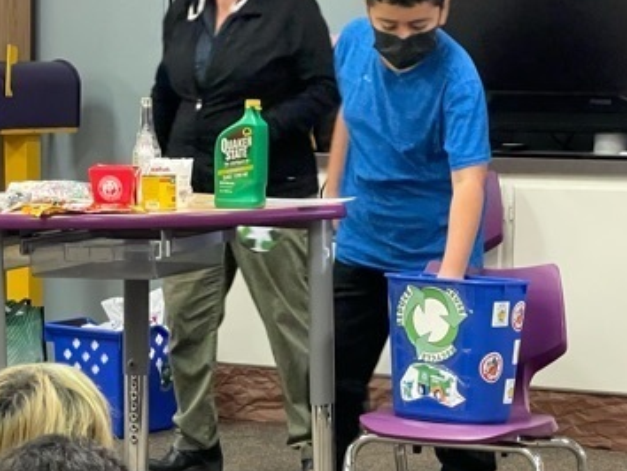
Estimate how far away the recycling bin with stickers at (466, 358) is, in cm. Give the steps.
Opposite edges: (470, 275), (470, 424)
Real size ≈ 29.5 cm
Size in the image = 424 − 275 = 149 px
Focal length ≈ 1850 px
Depth = focal length × real size / size in the image = 1850 × 29.5 / 149 = 366.3 cm
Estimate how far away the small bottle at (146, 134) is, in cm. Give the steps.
Opposite edges: (148, 96), (138, 173)
Real size ≈ 17.2 cm
Size in the image = √((148 − 138)² + (173 − 96)²) = 78 px
Depth = focal length × real size / size in the image = 1850 × 17.2 / 78 = 407.9 cm
